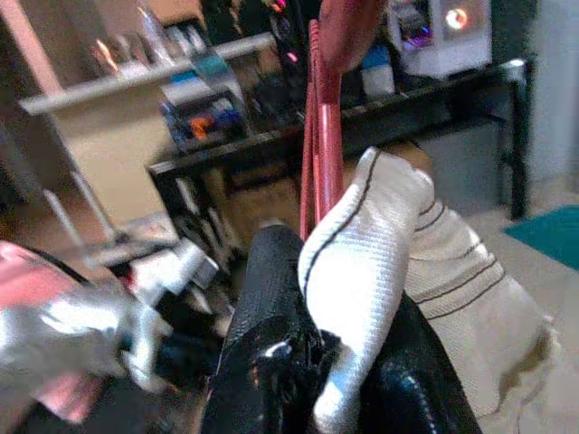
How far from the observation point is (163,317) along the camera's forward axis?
14.68 inches

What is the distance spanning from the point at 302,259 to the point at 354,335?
1.6 centimetres

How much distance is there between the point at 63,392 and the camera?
84.3 cm

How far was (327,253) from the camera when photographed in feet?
0.207

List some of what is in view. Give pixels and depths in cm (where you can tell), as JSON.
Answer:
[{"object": "hanger", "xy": [325, 136]}, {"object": "garment", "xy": [362, 244], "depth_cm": 6.2}]

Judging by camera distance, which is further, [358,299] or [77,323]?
[77,323]

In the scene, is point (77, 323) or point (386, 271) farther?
point (77, 323)

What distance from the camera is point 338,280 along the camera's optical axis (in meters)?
0.060

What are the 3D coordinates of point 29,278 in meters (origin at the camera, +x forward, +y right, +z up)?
(0.861, -0.614, -0.152)

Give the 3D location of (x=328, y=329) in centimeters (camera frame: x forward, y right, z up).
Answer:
(5.9, 0.6, -1.9)

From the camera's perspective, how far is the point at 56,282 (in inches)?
34.88

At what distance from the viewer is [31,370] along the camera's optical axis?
35.0 cm

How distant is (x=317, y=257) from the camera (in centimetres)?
6.3

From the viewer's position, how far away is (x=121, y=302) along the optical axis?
1.245ft
